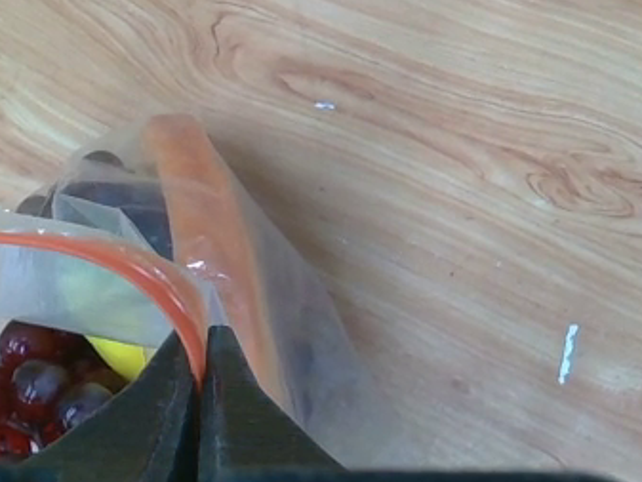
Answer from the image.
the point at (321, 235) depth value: 13.7 in
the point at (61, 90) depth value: 14.6 in
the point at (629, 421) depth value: 12.8 in
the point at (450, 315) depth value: 13.3 in
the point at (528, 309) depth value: 13.2 in
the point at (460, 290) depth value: 13.4 in
